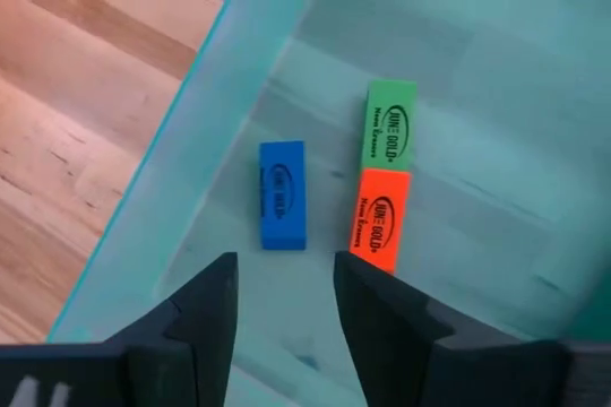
Along the gripper's pointing direction, the green eraser @ [393, 94] lies ahead of the fingertips by 7 centimetres.
The sideways correction needed to align the end effector with the green eraser @ [393, 94] is 5 centimetres to the right.
The distance from the camera to the translucent teal bin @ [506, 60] is 16 centimetres.
Distance from the fingertips to the small blue eraser @ [280, 154]: 7 centimetres.
For the TCP to aim directly at the translucent teal bin, the required in-plane correction is 10 centimetres to the right and 6 centimetres up.
